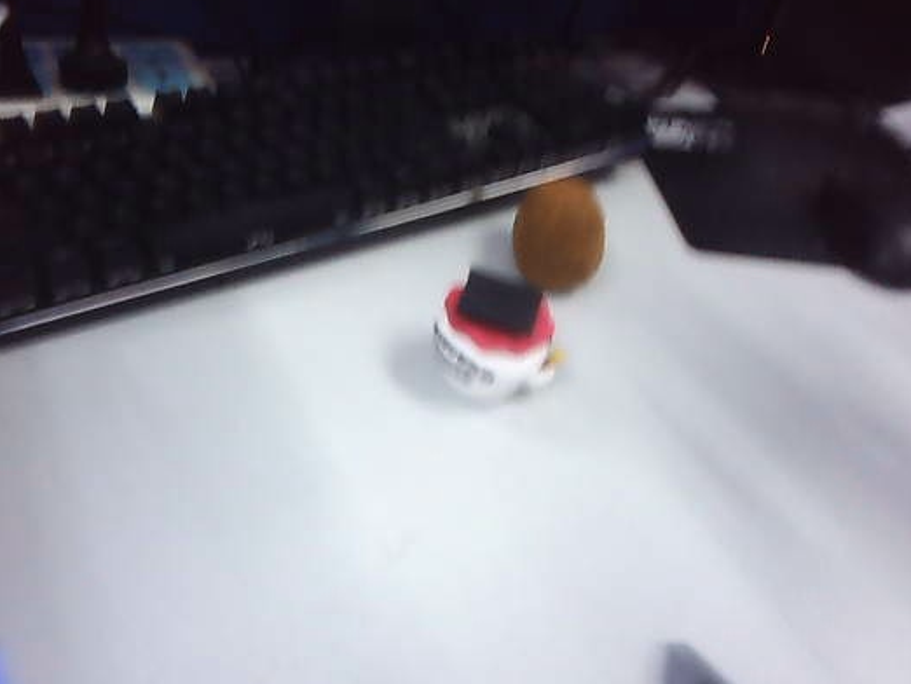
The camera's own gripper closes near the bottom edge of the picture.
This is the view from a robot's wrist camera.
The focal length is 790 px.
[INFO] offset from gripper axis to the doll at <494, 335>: Right: 47 mm / down: 86 mm.
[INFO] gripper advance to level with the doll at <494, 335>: 236 mm.
